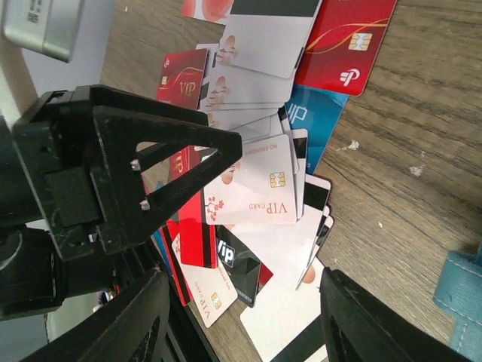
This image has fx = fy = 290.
[request] To line the red VIP card at column 349, row 30 up horizontally with the white VIP card at column 253, row 192 in the image, which way should it slide, right or left?
A) left
B) right
[reply] A)
[request] Counting objects from the left edge of the photo, would the red VIP card at column 349, row 30 be counted before the white VIP card at column 253, row 192?
A) yes
B) no
[reply] B)
[request] In top-left-origin pixel coordinates, is the y of the red VIP card at column 349, row 30 minus the y of the white VIP card at column 253, row 192 negative or positive?
A) positive
B) negative
[reply] B)
